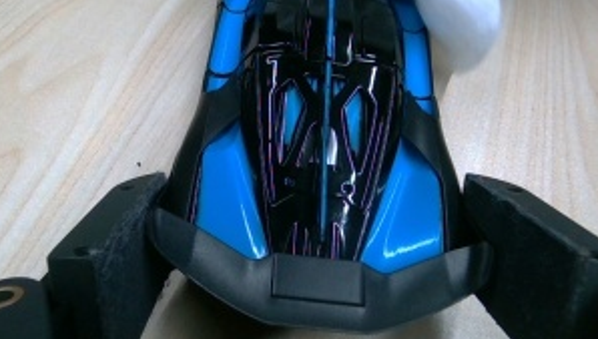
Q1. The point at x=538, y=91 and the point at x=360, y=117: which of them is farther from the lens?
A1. the point at x=538, y=91

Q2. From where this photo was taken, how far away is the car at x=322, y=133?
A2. approx. 8.7 cm

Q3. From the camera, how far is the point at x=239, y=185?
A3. approx. 8.3 cm

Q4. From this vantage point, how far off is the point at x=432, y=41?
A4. approx. 11.8 cm

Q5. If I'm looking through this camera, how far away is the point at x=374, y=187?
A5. approx. 8.5 cm

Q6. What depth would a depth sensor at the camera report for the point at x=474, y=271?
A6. approx. 7.6 cm

